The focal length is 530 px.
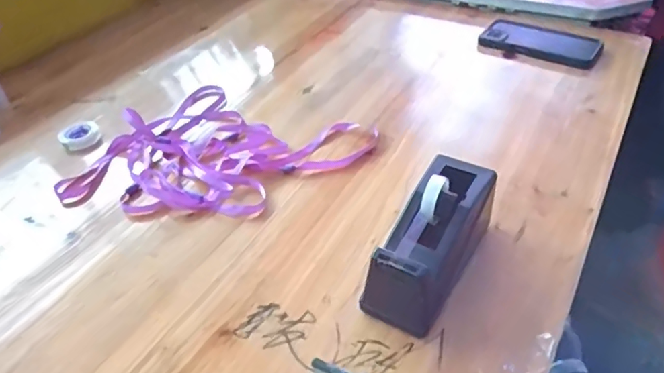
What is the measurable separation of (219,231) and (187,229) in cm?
3.6

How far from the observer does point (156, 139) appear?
0.659m

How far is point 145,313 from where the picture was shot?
17.99 inches

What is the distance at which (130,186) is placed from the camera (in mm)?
582

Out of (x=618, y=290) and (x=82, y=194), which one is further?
(x=618, y=290)

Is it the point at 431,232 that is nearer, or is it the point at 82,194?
the point at 431,232

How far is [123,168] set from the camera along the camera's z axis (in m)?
0.612

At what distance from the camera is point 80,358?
42.9 cm

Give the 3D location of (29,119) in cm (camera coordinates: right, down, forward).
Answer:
(-40.5, -9.0, 71.2)

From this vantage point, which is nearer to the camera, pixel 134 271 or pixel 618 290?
pixel 134 271

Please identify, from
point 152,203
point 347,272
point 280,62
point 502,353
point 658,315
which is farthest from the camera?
point 658,315

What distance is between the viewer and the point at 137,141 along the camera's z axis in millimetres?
647

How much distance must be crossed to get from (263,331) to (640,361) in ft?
3.529

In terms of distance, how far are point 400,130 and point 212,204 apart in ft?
0.806

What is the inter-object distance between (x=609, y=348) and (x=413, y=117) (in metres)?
0.888

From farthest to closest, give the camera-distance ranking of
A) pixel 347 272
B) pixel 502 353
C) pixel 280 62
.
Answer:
1. pixel 280 62
2. pixel 347 272
3. pixel 502 353

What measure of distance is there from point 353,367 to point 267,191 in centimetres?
22.8

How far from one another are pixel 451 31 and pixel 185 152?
0.472 metres

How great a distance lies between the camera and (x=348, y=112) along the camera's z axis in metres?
0.682

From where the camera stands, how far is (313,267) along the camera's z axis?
0.484 meters

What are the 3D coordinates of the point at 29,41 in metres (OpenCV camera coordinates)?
(-0.508, -0.244, 0.895)

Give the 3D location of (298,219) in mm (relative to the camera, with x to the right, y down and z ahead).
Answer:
(-34, 33, 531)

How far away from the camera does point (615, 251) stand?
4.033 feet
